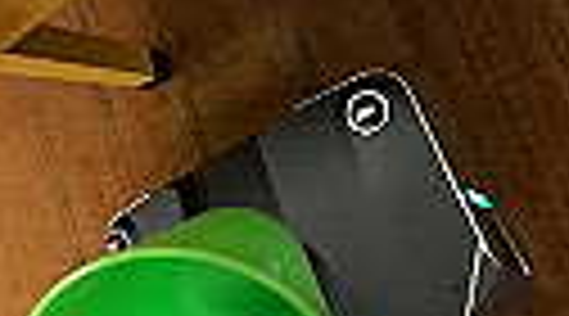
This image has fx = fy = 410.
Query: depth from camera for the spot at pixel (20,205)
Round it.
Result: Roughly 141 cm from the viewpoint.
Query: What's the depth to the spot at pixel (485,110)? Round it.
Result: 71 cm, roughly.
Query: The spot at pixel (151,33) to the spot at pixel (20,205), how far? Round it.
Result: That's roughly 86 cm.
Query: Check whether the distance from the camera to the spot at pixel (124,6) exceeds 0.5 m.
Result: yep
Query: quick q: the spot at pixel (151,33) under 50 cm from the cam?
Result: nope
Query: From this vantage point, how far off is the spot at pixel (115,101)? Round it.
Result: Around 114 cm.
